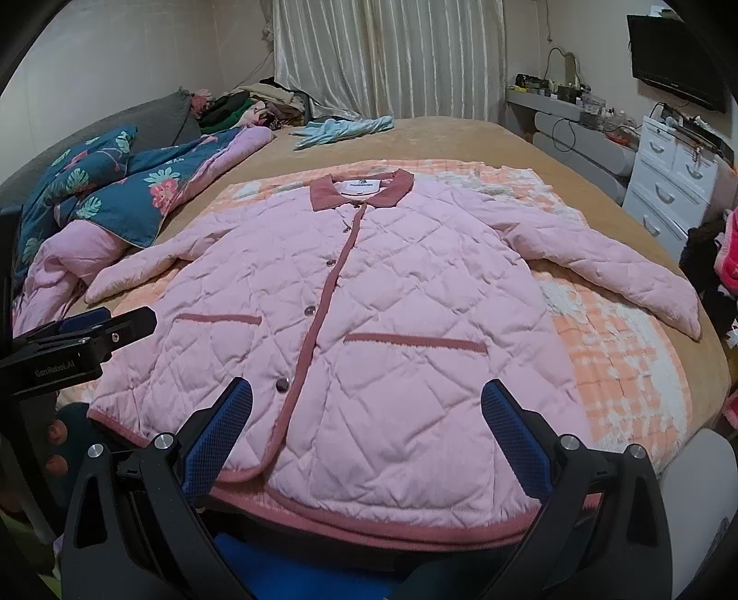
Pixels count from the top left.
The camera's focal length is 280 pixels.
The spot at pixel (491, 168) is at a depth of 69.5 cm.
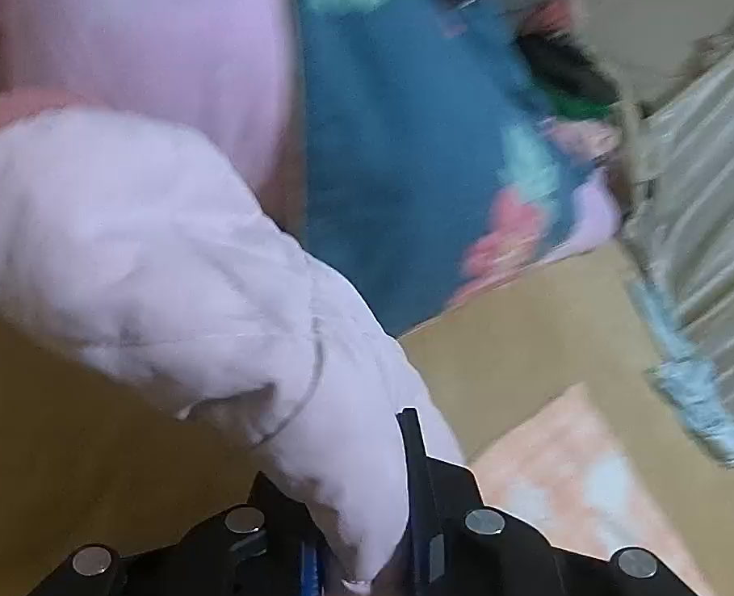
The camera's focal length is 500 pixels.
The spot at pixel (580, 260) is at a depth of 101.4 cm.
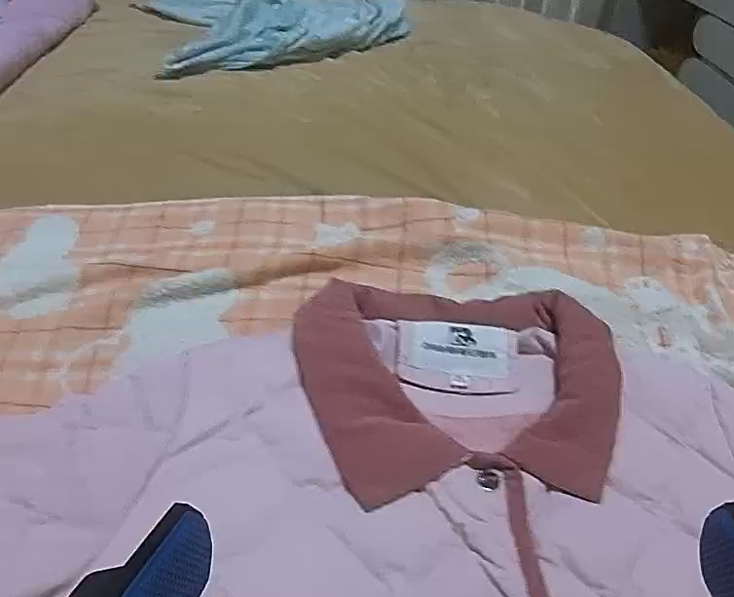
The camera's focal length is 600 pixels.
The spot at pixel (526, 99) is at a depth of 91.8 cm.
